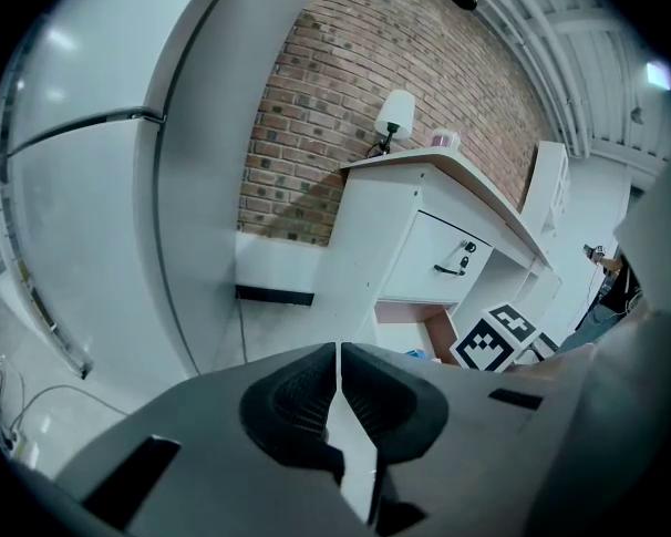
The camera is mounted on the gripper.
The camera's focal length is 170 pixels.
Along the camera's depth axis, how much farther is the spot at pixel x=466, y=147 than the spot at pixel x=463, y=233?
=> 0.451 m.
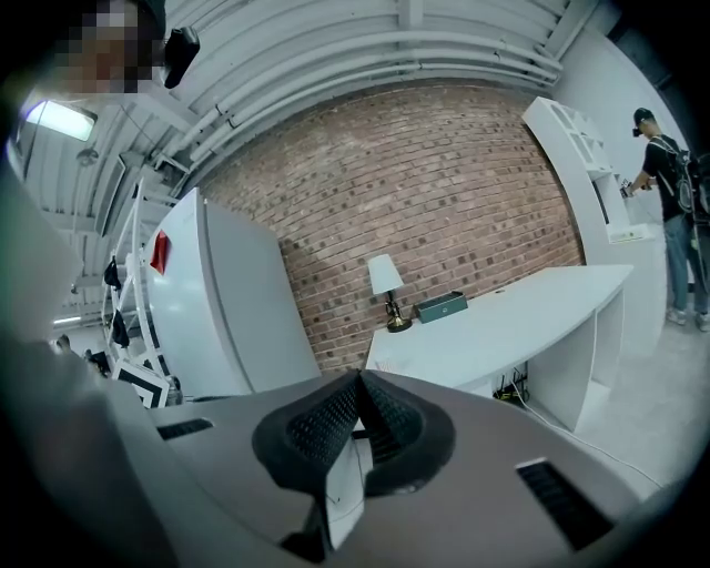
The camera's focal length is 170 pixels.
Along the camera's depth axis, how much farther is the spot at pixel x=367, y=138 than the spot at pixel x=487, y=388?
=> 0.602 m.
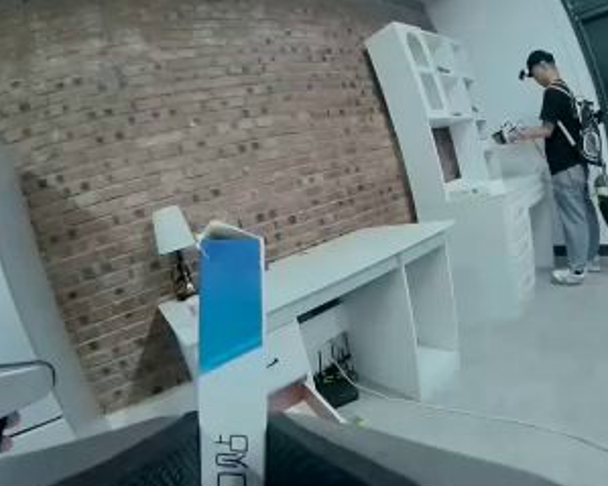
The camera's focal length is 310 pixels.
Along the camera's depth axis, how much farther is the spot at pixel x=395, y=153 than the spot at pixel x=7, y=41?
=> 1.452 m.
